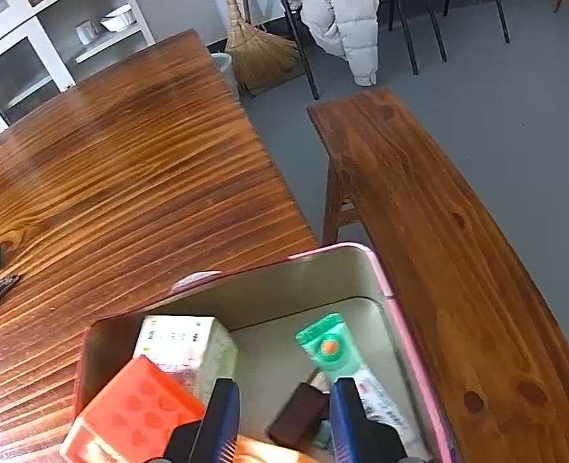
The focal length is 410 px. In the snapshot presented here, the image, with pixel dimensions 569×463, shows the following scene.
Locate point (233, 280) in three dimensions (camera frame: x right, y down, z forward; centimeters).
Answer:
(-2.9, 2.7, 22.6)

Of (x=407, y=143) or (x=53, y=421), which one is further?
(x=407, y=143)

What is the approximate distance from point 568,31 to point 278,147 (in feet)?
6.798

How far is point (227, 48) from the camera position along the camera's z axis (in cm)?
189.1

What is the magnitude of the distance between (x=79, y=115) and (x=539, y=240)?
4.043 feet

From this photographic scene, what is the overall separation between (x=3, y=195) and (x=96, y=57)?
1.327 metres

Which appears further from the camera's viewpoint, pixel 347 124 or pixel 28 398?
pixel 347 124

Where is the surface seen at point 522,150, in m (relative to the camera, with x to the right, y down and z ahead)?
(0.886, -0.329, 1.337)

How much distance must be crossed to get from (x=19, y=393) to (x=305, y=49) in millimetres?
2072

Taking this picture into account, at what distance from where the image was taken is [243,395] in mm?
231

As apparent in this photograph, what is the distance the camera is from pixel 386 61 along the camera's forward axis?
1931 mm

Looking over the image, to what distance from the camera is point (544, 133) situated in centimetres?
137.5

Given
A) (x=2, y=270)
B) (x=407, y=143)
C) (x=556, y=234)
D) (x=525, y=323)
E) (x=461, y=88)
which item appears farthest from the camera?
(x=461, y=88)

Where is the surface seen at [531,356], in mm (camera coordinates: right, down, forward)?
(344, 162, 476)

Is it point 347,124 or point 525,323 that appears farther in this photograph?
point 347,124

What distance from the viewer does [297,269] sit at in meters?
0.227

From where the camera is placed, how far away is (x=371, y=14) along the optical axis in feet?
5.010

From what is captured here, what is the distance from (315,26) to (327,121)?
906 millimetres

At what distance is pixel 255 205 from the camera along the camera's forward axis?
341 millimetres

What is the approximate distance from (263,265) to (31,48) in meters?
1.749

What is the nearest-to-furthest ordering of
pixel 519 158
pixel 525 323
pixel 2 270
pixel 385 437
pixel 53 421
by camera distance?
pixel 385 437
pixel 53 421
pixel 2 270
pixel 525 323
pixel 519 158

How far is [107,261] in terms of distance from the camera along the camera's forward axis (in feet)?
1.127

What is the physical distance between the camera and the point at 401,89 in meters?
1.738
